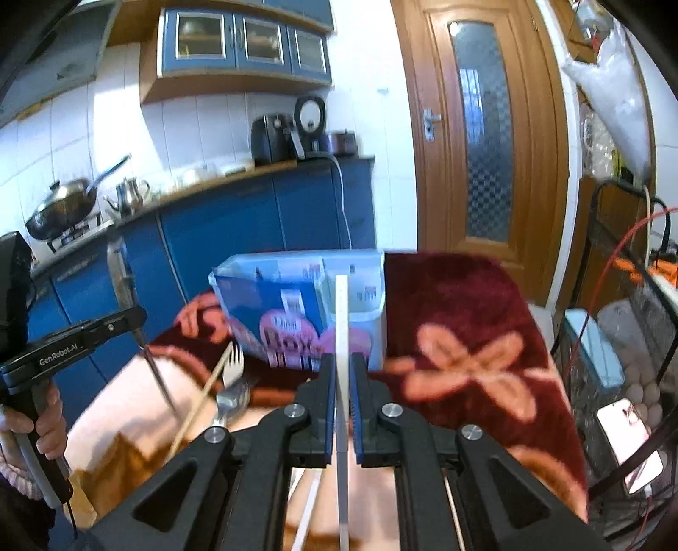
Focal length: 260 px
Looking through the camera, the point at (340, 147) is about 1.289 metres away.
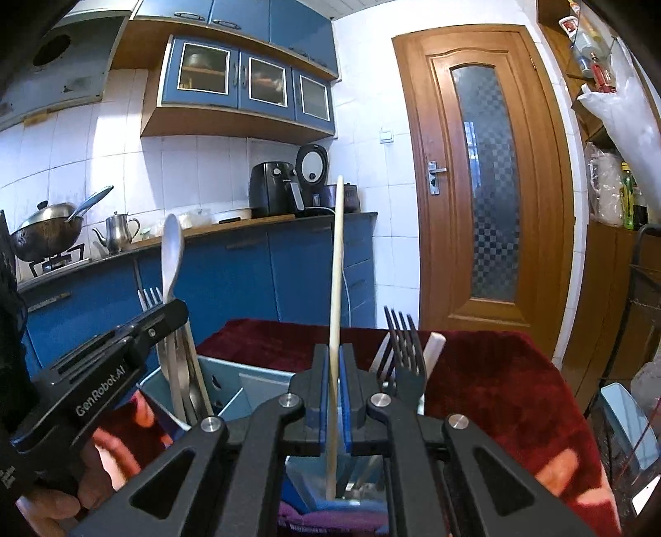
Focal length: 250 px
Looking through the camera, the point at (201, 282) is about 0.684 metres away.
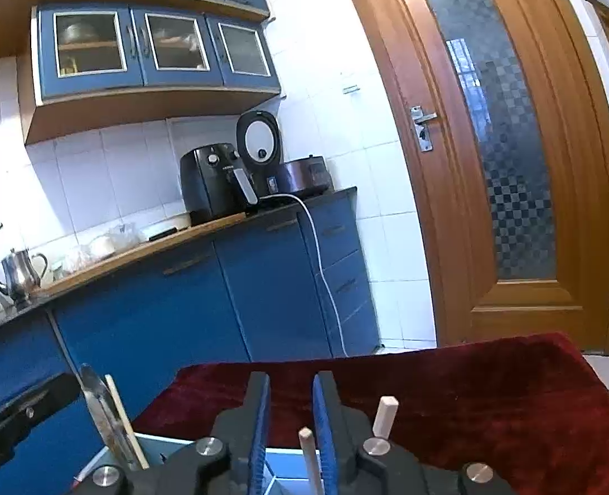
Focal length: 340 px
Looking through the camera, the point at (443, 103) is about 1.147 metres away.
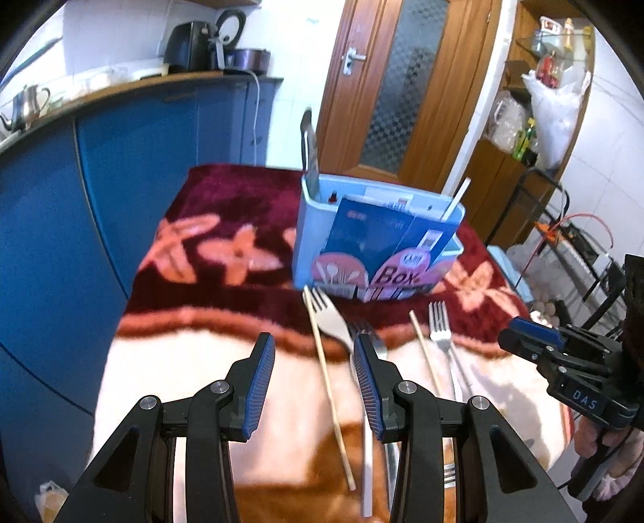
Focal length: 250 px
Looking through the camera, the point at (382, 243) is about 0.214 metres away.
